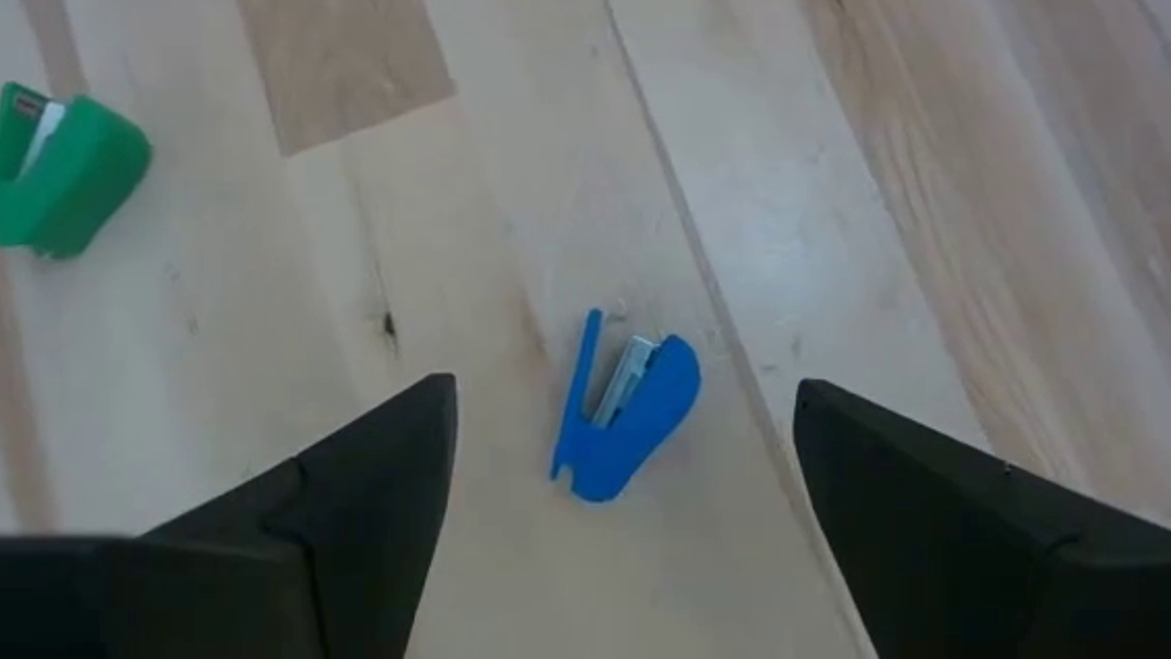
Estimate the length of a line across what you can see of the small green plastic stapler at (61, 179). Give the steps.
Actual size ≈ 3.9 cm
Edge pixels: (42, 256), (83, 95)
Size in the image = √((83 − 42)² + (256 − 95)²) = 166 px
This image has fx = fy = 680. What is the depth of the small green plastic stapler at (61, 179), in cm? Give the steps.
Depth = focal length × actual size ÷ size in the image = 680 × 3.9 ÷ 166 = 16.0 cm
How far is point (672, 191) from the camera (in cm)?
16.1
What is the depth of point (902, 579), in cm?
7.8
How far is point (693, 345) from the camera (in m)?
0.156
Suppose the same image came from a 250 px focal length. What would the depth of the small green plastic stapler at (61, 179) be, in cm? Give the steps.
Depth = focal length × actual size ÷ size in the image = 250 × 3.9 ÷ 166 = 5.9 cm
